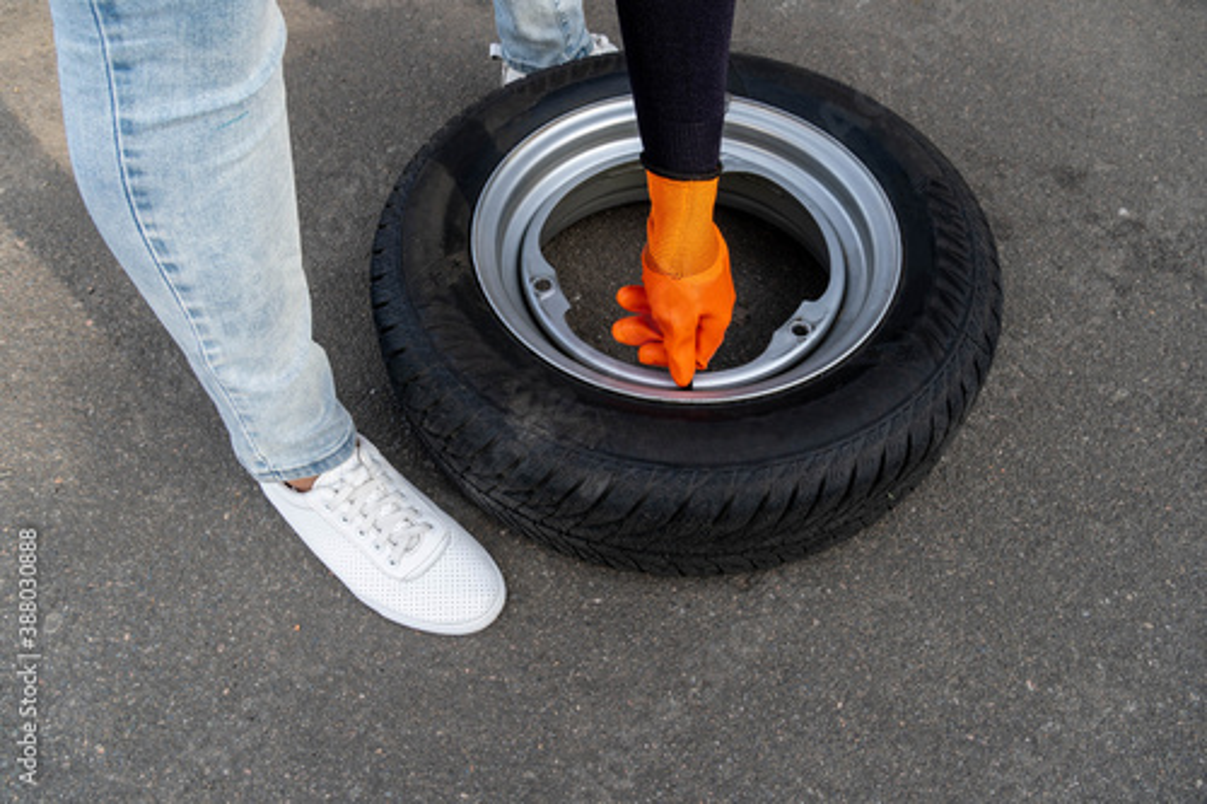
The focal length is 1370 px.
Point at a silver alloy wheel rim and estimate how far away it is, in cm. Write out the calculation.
Location: (751, 184)
Edges: (471, 228), (896, 252)
Size in the image = √((896 - 471)² + (252 - 228)²) = 426 px
Real size ≈ 43.0 cm
Depth = focal length · real size / size in the image = 1370 · 43.0 / 426 = 138.3 cm
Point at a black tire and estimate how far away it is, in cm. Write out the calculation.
Location: (672, 447)
Edges: (382, 351), (986, 365)
Size in the image = √((986 - 382)² + (365 - 351)²) = 604 px
Real size ≈ 52.5 cm
Depth = focal length · real size / size in the image = 1370 · 52.5 / 604 = 119.1 cm
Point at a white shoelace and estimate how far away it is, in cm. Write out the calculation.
Location: (375, 510)
Edges: (336, 476), (416, 546)
Size in the image = √((416 - 336)² + (546 - 476)²) = 106 px
Real size ≈ 9.8 cm
Depth = focal length · real size / size in the image = 1370 · 9.8 / 106 = 126.7 cm
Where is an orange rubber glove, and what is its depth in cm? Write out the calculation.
Location: (679, 281)
Edges: (674, 380), (686, 182)
Size in the image = √((686 - 674)² + (380 - 182)²) = 198 px
Real size ≈ 17.7 cm
Depth = focal length · real size / size in the image = 1370 · 17.7 / 198 = 122.5 cm
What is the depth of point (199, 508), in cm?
131.9
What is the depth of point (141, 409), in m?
1.38
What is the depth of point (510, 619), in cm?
125.8
